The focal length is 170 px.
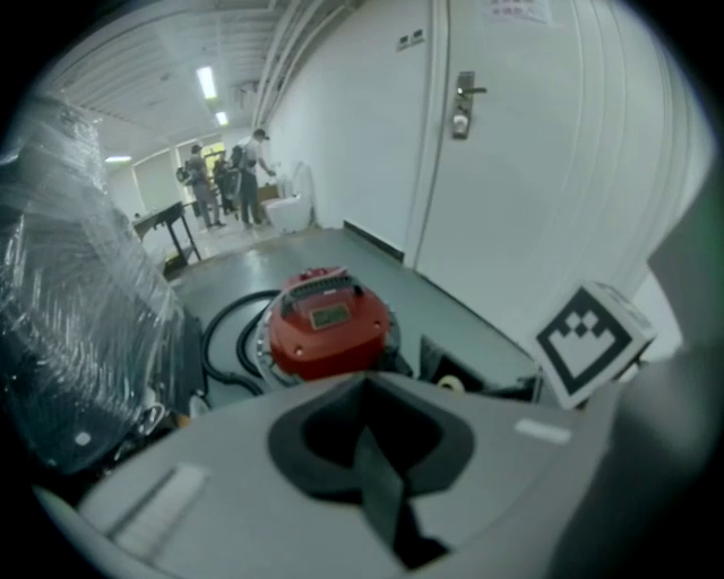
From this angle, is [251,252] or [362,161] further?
[251,252]

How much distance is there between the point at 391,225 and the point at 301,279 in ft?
3.26

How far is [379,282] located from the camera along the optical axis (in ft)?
3.37

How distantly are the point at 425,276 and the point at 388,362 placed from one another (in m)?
0.91

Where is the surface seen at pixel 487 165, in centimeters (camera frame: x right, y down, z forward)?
(51.2, -51.8, 51.5)

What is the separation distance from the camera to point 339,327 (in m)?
0.24

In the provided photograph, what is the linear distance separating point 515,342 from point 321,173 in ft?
7.79

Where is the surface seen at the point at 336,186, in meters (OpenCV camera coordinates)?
(-0.279, -1.098, 1.608)

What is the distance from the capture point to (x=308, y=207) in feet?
7.67

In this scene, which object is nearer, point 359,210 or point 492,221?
point 492,221

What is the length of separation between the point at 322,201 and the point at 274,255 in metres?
1.14

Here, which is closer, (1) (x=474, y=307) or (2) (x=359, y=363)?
(2) (x=359, y=363)

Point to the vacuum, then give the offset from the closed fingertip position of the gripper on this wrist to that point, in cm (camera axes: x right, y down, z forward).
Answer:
[329,329], offset (-5.6, 0.3, 12.9)

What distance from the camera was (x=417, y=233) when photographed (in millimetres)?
968

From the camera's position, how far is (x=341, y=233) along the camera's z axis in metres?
1.64

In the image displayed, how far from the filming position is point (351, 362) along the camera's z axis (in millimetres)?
220

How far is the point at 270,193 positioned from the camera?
2848 millimetres

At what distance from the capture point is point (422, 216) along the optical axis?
89.7 cm
